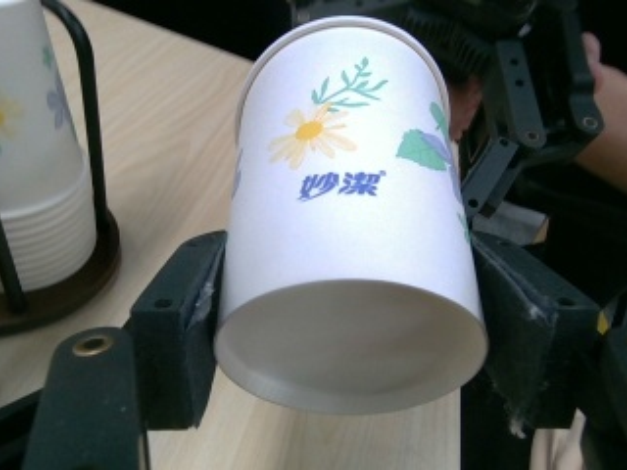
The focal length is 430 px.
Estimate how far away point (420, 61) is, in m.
0.10
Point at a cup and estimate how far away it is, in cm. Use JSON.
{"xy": [349, 196], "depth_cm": 7.3}
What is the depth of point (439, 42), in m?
0.17
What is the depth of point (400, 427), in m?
0.22
